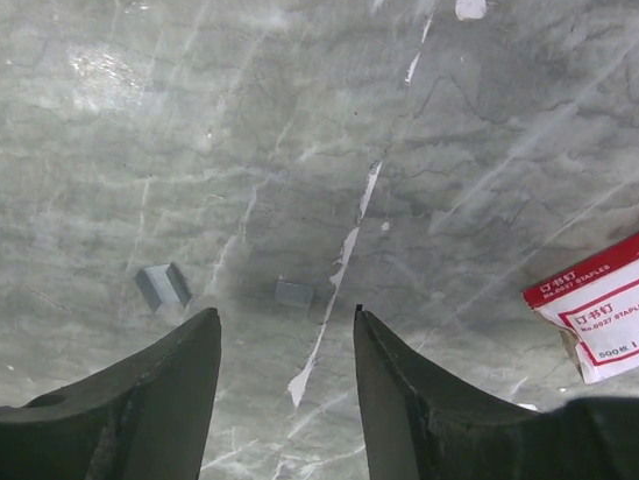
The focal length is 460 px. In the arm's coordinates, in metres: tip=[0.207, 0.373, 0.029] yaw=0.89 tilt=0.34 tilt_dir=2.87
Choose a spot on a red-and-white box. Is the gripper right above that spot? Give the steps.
Red-and-white box: at (604, 302)
Spot straight below the gripper: (291, 297)
Offset right in the picture ≈ 0.095 m
Offset up in the picture ≈ 0.014 m
Picture right, in the arm's axes = (cos(yaw), sin(yaw)) = (cos(0.89), sin(0.89)) = (0.629, 0.777)
Picture up, in the arm's axes = (-sin(yaw), cos(yaw)) = (-0.777, 0.629)
Move = offset right × picture right + offset up × picture up = 0.095 × (0.629, 0.777) + 0.014 × (-0.777, 0.629) = (0.049, 0.083) m
Goal = tip + move = (0.207, 0.373) + (0.049, 0.083) = (0.256, 0.456) m
Distance to move = √(0.049² + 0.083²) = 0.096 m
Lined up (within 0.02 m)? 0.096 ≥ 0.02, so no
